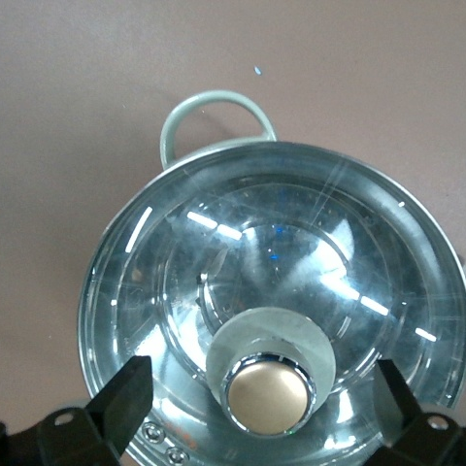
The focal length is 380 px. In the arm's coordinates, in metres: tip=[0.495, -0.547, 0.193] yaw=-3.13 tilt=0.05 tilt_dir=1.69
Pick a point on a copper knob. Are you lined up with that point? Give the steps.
Copper knob: at (270, 390)
Where the gripper would land: (265, 363)
Offset right in the picture ≈ 0.002 m
Offset up in the picture ≈ -0.013 m
Picture right, in the arm's axes = (cos(yaw), sin(yaw)) = (cos(-3.13), sin(-3.13)) = (-1.000, -0.012)
Picture up, in the arm's axes = (-sin(yaw), cos(yaw)) = (0.012, -1.000)
Move = offset right × picture right + offset up × picture up = 0.002 × (-1.000, -0.012) + (-0.013) × (0.012, -1.000) = (-0.002, 0.013) m
New position = tip + move = (0.495, -0.547) + (-0.002, 0.013) = (0.493, -0.534) m
Length of the move = √((-0.002)² + 0.013²) = 0.013 m
Lined up (within 0.02 m)? 0.013 < 0.02, so yes
